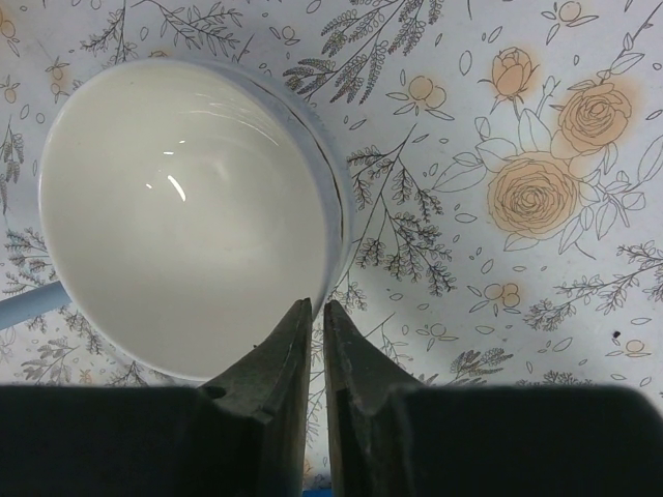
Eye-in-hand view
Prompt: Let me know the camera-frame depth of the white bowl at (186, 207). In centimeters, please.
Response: Approximately 20.3 cm.

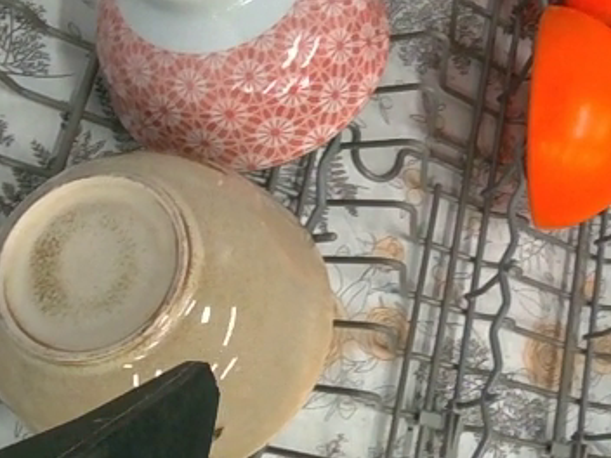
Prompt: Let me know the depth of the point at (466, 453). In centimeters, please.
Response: Approximately 36.8 cm.

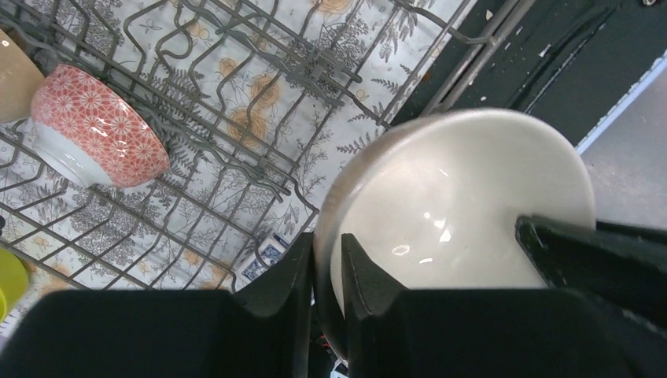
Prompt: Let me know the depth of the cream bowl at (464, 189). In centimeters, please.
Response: Approximately 16.9 cm.

